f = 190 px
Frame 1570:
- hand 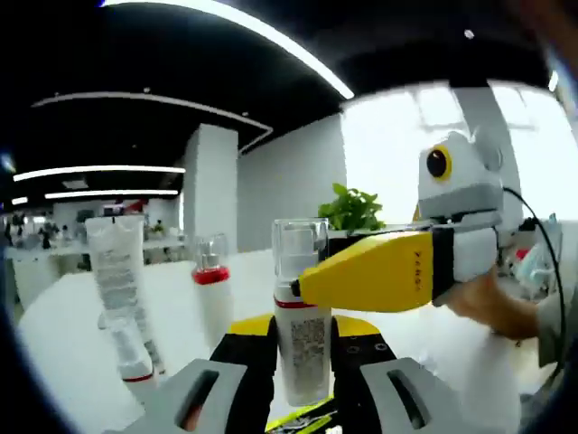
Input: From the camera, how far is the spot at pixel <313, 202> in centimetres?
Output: 274.9 cm
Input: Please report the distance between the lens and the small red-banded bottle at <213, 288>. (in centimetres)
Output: 16.8 cm
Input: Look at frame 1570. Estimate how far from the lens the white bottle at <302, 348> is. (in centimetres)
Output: 8.6 cm
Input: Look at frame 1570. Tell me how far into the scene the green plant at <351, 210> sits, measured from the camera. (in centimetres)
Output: 90.0 cm
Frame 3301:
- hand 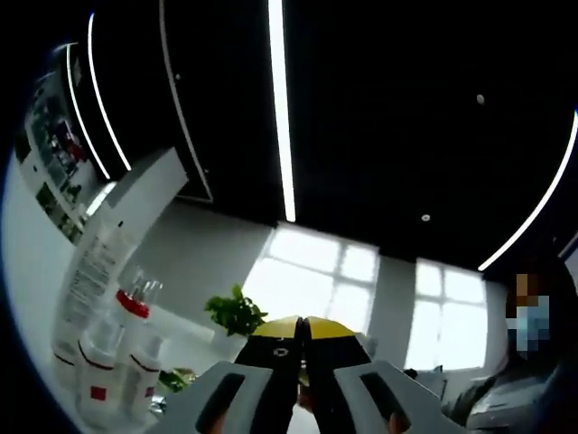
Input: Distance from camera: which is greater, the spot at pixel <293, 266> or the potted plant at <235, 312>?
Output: The spot at pixel <293, 266>
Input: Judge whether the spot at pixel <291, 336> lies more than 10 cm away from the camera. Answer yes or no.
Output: No
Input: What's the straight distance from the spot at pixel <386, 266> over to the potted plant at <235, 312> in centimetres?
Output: 242.8 cm
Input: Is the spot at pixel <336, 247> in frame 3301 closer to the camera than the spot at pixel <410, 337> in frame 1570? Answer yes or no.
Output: No
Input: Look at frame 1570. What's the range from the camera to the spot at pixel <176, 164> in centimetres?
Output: 379.0 cm
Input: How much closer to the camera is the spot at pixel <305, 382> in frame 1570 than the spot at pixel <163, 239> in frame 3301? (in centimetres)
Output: 275.9 cm
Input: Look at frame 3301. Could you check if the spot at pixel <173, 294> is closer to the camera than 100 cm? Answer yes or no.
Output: No
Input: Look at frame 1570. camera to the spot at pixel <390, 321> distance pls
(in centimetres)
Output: 27.4 cm
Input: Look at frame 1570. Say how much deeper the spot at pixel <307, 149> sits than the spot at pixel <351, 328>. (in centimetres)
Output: 272.8 cm
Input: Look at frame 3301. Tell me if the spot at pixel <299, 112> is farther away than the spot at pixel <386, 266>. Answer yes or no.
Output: No
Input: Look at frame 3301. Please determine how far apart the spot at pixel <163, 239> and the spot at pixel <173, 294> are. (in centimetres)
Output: 114.3 cm
